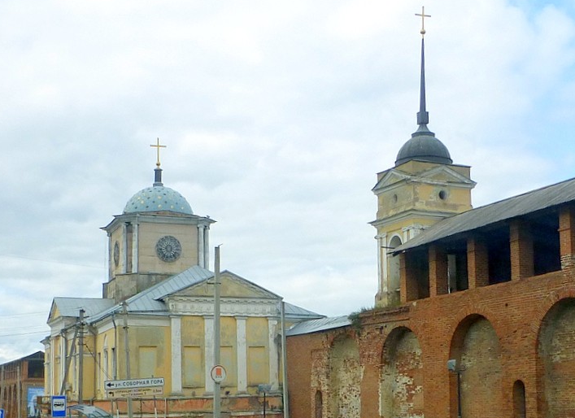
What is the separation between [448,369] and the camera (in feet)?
103

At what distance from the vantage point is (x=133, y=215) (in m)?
62.0

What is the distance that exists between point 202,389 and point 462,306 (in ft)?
79.9

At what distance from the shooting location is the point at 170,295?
52807mm

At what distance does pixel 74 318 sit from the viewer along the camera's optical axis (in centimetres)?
6050

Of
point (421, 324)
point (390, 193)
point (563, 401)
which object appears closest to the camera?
point (563, 401)

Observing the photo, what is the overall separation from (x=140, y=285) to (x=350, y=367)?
77.4 ft

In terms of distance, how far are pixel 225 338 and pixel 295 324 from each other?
4321mm

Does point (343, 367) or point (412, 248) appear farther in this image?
point (343, 367)

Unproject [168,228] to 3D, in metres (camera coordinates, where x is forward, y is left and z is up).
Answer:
(62.96, 7.39, -1.20)

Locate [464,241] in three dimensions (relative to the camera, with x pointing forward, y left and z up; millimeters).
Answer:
(32469, -5753, -1042)

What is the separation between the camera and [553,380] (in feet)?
92.0

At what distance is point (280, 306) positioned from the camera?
5042 centimetres

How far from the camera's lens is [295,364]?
50.9 meters

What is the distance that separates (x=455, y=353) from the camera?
3206 centimetres

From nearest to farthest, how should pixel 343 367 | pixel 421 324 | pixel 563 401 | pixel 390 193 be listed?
pixel 563 401, pixel 421 324, pixel 343 367, pixel 390 193

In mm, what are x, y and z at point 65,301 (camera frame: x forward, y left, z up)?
(63630, 13958, -5815)

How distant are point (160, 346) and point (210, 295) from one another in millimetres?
3793

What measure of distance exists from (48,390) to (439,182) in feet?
106

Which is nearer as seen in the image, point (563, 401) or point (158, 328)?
point (563, 401)

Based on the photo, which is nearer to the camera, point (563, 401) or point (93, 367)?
point (563, 401)

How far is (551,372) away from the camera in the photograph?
28.1m

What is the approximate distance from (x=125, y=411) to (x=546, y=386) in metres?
28.1
